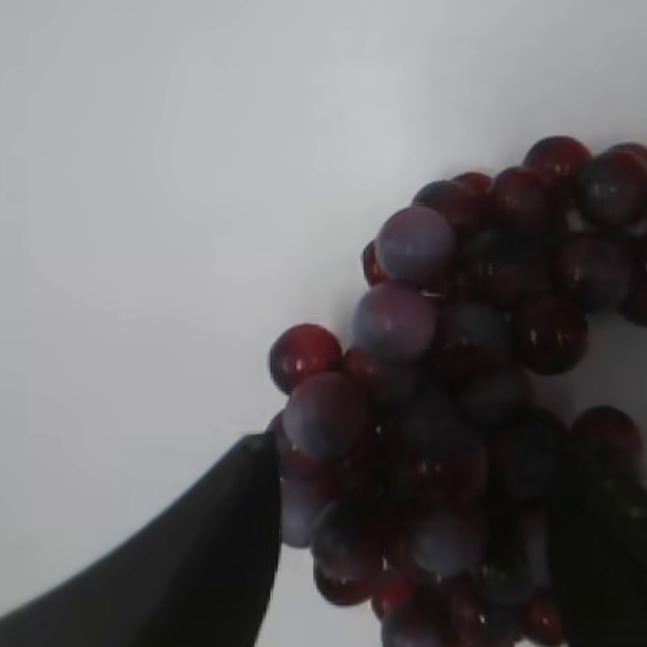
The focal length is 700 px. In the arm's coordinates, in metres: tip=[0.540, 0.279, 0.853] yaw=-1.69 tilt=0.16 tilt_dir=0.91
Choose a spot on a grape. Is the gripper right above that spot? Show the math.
Grape: at (482, 407)
Spot straight below the gripper: (433, 399)
Offset right in the image ≈ 0.011 m
Offset up in the image ≈ 0.000 m
Image right, in the arm's axes = (cos(yaw), sin(yaw)) = (cos(-1.69), sin(-1.69)) = (-0.119, -0.993)
Image up, in the arm's axes = (-sin(yaw), cos(yaw)) = (0.993, -0.119)
Move = offset right × image right + offset up × image up = 0.011 × (-0.119, -0.993) + 0.000 × (0.993, -0.119) = (-0.001, -0.011) m
Goal = tip + move = (0.540, 0.279) + (-0.001, -0.011) = (0.539, 0.268) m
Distance to move = √((-0.001)² + (-0.011)²) = 0.011 m
Lined up (within 0.02 m)? 0.011 < 0.02, so yes
